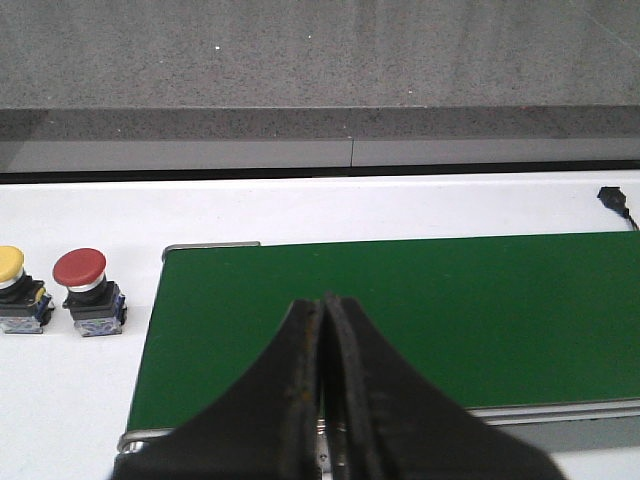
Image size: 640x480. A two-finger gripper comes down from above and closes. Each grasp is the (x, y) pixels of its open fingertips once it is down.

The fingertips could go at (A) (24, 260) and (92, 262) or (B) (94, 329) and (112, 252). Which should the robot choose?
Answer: B

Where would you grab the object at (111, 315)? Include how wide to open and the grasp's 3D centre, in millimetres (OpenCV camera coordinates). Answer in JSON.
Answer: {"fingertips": [[53, 289], [126, 289]], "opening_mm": 59, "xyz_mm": [-189, 59, 405]}

